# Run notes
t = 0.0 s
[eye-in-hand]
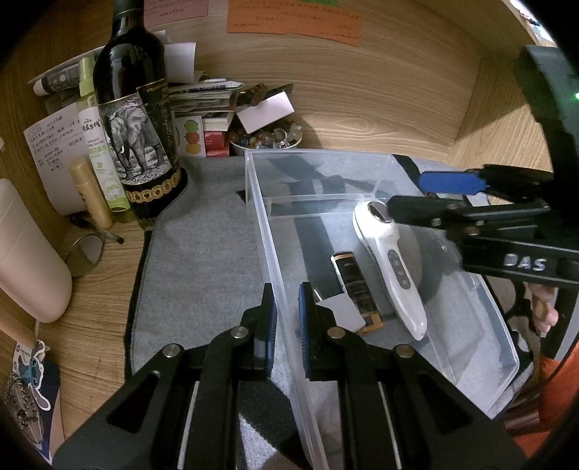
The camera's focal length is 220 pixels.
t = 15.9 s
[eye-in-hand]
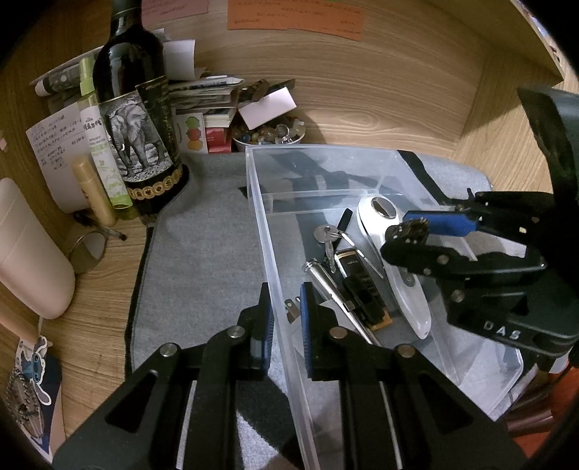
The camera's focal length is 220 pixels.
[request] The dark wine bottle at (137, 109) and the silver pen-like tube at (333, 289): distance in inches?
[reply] ~8.6 inches
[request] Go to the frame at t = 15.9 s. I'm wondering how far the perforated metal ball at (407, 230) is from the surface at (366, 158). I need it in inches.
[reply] Just about 4.6 inches.
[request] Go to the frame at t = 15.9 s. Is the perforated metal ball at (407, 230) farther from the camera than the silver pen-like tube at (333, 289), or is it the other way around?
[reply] The silver pen-like tube.
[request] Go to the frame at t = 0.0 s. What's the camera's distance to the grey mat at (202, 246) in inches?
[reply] Roughly 8.2 inches.
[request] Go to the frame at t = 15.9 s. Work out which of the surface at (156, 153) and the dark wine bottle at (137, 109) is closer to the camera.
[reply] The dark wine bottle at (137, 109), it seems.
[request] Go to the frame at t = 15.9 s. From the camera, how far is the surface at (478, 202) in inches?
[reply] Estimated at 4.7 inches.
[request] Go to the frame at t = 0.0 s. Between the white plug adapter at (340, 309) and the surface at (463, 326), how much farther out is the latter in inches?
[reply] I'd say 0.9 inches.
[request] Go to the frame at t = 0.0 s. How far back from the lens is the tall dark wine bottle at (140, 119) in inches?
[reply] Estimated at 5.3 inches.
